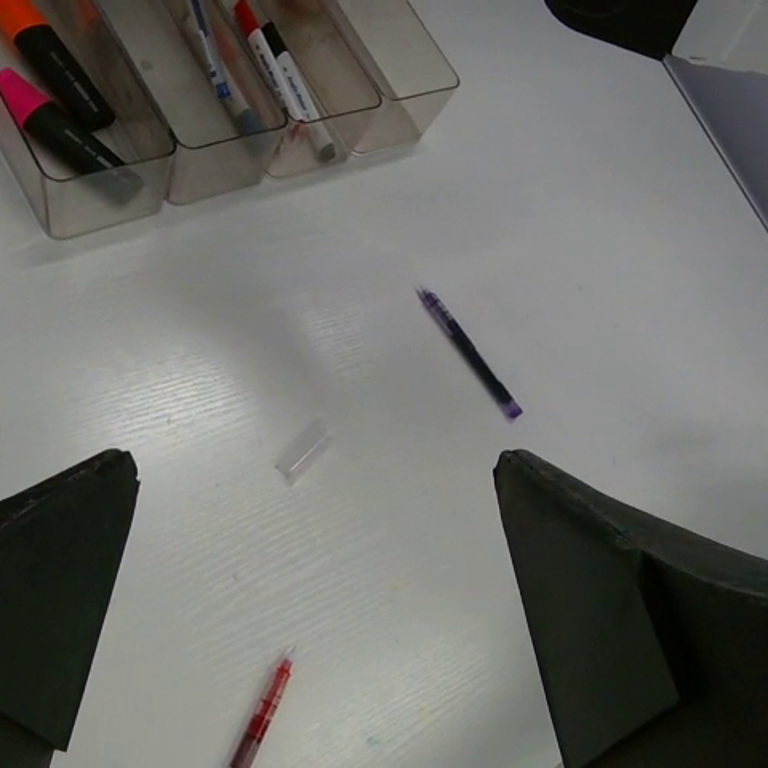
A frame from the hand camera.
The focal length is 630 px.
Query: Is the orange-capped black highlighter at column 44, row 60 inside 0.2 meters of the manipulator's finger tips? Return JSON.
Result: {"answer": false}
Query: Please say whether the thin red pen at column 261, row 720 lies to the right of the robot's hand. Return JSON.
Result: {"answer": false}
